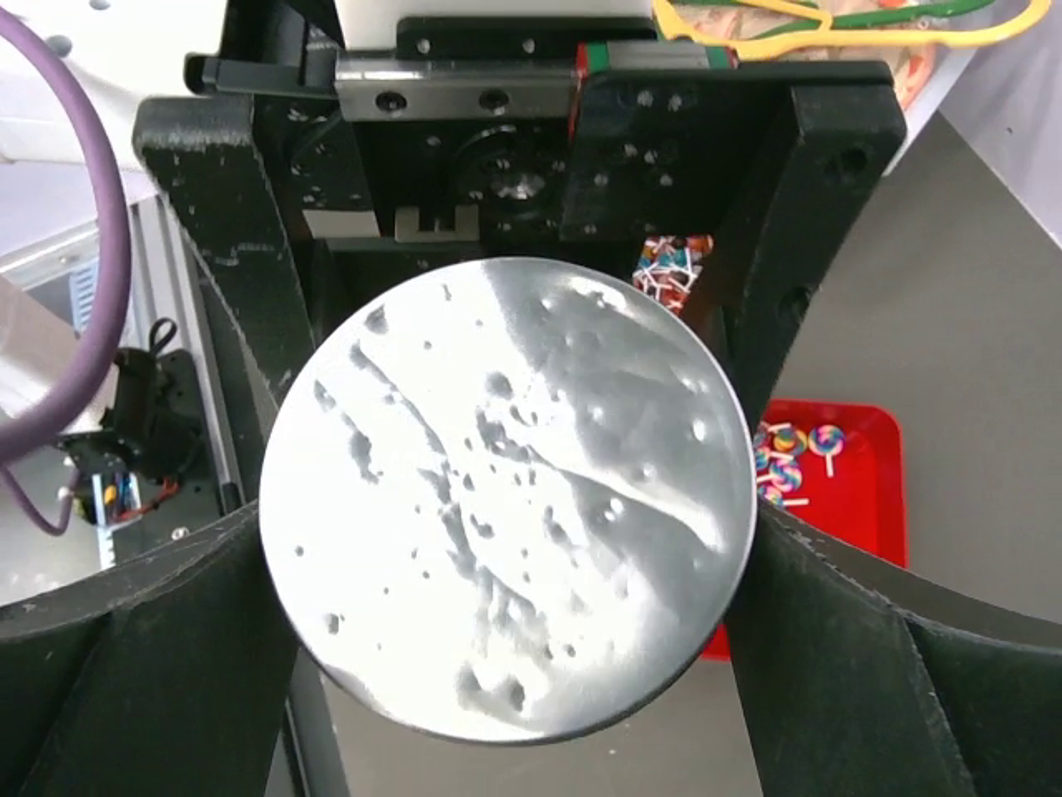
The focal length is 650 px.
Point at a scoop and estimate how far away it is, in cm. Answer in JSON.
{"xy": [510, 474], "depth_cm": 10.3}
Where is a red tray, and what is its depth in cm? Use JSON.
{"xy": [857, 505], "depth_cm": 49.1}
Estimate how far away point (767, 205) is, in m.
0.127
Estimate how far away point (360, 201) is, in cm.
14.9
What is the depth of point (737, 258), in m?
0.143
